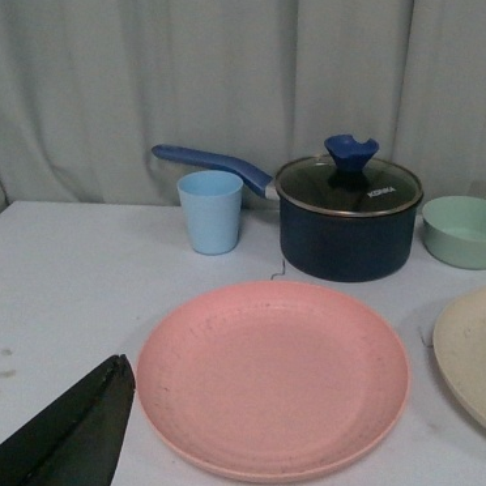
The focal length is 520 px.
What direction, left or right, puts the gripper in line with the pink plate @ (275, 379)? left
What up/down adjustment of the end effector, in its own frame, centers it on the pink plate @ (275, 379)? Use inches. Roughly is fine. down 10
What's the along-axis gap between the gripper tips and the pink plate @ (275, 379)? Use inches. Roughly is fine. 10
